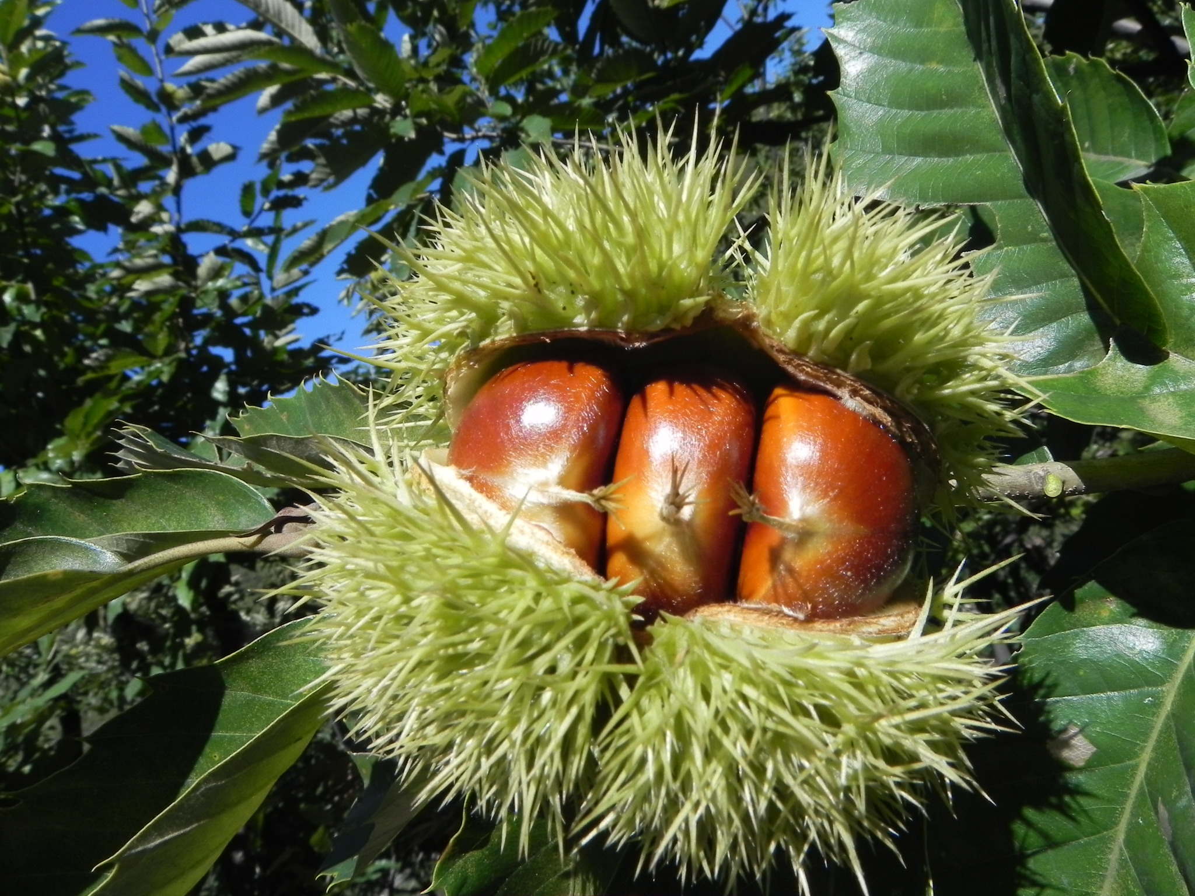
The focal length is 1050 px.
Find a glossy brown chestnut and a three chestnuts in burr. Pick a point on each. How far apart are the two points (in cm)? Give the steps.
Glossy brown chestnut: at (680, 489), depth ≈ 12.0 cm
Three chestnuts in burr: at (699, 471), depth ≈ 12.2 cm
Offset in the image plane ≈ 0.3 cm
Depth offset = 12.2 − 12.0 = 0.2 cm
Total distance = √(offset in the image plane² + depth offset²) = √(0.3² + 0.2²) = 0.4 cm
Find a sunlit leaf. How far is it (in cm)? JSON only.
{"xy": [310, 412], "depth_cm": 19.1}
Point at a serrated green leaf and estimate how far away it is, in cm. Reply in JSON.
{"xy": [178, 458], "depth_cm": 18.1}
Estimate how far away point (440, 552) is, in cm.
11.6
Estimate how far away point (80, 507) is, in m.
0.16
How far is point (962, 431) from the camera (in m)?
0.13
